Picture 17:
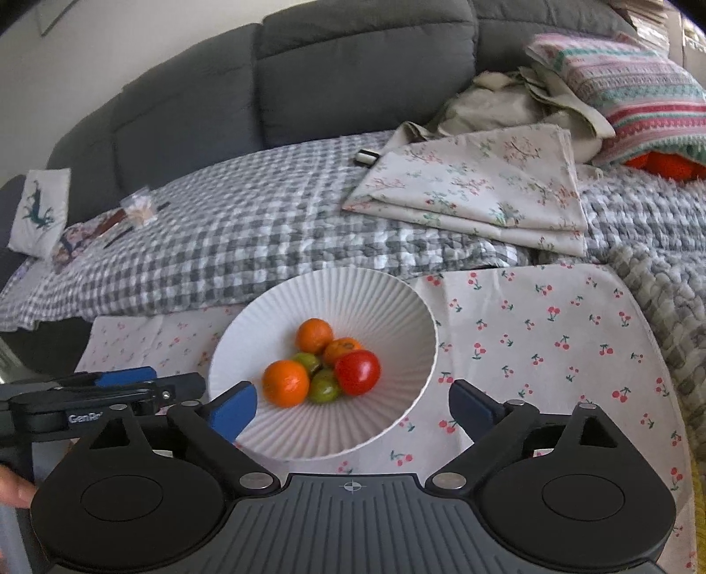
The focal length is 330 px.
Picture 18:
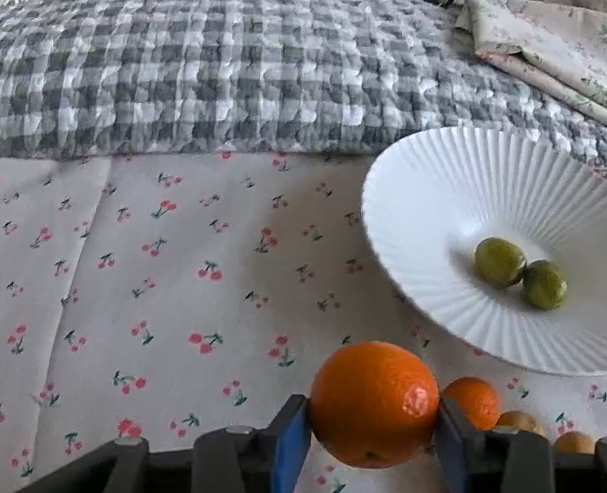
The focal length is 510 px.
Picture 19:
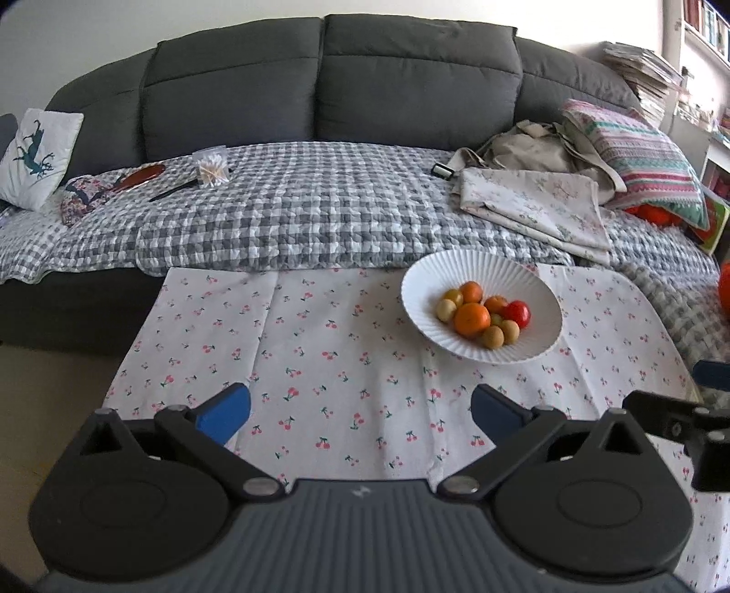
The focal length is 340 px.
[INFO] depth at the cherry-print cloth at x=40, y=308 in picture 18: 26.9cm
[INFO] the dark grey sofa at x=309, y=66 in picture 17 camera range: 66.3cm
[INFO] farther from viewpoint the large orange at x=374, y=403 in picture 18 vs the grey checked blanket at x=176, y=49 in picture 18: the grey checked blanket
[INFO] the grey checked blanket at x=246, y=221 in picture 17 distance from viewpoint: 45.0cm
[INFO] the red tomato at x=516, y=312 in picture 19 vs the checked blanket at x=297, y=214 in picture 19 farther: the checked blanket
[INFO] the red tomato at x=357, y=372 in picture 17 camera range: 25.8cm
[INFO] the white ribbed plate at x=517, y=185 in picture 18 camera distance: 34.9cm
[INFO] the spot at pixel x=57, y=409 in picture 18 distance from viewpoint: 22.9cm
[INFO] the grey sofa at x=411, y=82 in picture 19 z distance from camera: 78.1cm
